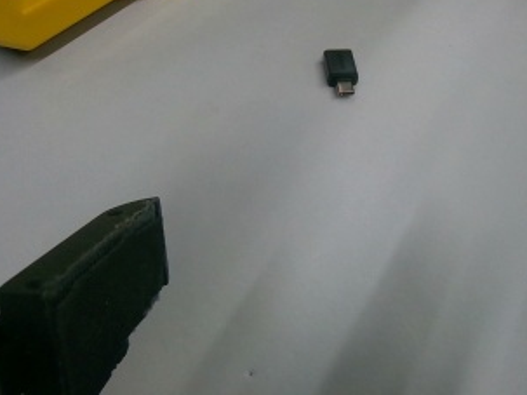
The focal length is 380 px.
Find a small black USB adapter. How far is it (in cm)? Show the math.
Pixel: (340, 68)
Endpoints: (328, 75), (355, 70)
Apparent span = √((355 - 328)² + (75 - 70)²) = 27 px
True span ≈ 1.4 cm
Depth = focal length × true span / apparent span = 380 × 1.4 / 27 = 19.7 cm
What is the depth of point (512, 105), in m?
0.191
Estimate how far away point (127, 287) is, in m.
0.073
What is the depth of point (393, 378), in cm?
12.2
